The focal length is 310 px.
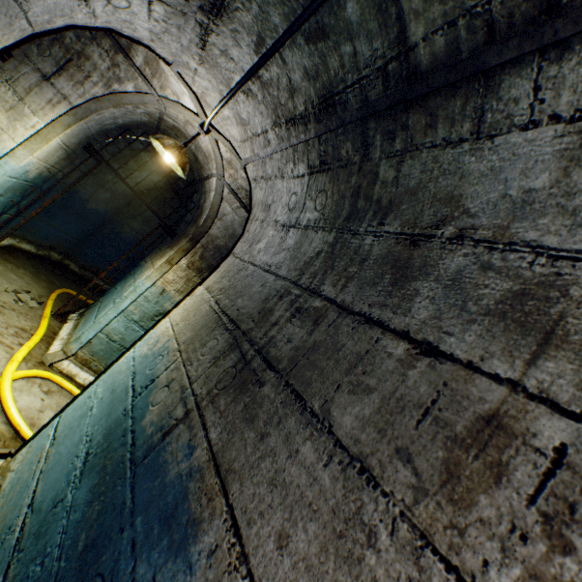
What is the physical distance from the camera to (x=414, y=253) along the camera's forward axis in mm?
1023

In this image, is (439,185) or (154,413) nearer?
(439,185)

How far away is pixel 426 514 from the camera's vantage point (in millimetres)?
583

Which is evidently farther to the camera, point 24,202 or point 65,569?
point 24,202

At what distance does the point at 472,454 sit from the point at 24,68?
4.58 m

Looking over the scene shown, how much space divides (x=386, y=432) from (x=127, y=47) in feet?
12.8

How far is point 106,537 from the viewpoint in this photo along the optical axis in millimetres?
1043

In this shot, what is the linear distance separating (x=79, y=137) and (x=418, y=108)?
4331 millimetres

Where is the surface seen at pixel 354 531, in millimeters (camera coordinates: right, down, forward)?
(129, 487, 634)

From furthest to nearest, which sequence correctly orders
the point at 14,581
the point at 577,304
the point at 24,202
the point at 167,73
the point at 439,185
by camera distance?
the point at 24,202 → the point at 167,73 → the point at 14,581 → the point at 439,185 → the point at 577,304

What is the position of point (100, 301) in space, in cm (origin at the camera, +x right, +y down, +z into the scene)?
(-295, 15, 479)

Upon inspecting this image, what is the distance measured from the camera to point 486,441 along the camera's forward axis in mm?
602

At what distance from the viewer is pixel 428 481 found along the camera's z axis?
24.3 inches

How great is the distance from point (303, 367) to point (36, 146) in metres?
3.92

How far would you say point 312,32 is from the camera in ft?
4.47

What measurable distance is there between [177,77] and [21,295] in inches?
149

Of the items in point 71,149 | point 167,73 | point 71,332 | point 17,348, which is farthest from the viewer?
point 71,332

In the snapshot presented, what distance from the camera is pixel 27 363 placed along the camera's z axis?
3.38m

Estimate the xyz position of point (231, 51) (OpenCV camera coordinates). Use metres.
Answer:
(-0.36, -1.47, 1.88)

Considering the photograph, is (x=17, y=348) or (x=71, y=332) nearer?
(x=17, y=348)

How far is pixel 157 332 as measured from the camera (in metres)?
2.23

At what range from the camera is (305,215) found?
1774 millimetres

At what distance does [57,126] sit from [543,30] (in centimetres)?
414
